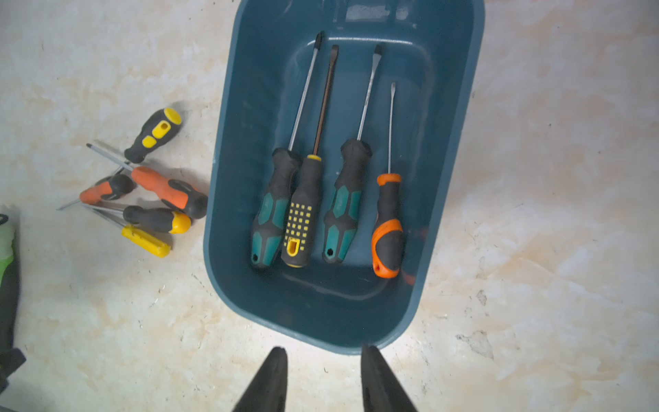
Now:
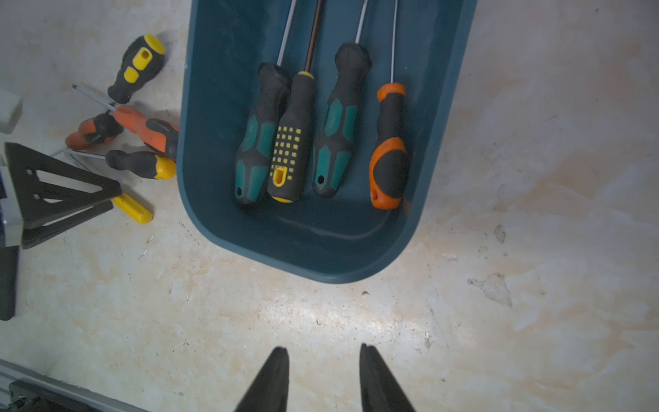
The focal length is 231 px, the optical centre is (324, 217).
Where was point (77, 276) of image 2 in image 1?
[83, 322]
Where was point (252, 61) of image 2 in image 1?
[266, 140]
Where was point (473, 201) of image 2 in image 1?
[459, 269]
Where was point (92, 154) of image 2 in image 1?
[107, 208]
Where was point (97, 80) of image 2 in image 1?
[111, 137]
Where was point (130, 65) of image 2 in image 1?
[149, 134]
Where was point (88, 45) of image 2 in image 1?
[102, 105]
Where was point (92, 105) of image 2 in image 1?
[106, 161]
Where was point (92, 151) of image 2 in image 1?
[107, 205]
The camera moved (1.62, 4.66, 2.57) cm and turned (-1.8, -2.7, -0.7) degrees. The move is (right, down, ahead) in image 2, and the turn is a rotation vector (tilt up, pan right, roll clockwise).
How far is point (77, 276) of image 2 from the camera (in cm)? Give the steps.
Match in image 1: (83, 322)
Lens distortion: small, but non-square pixels can throw off triangulation
Estimated depth ≈ 31.8 cm
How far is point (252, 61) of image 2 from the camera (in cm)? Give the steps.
Match in image 1: (266, 140)
Lens distortion: small, but non-square pixels can throw off triangulation
Estimated depth ≈ 19.2 cm
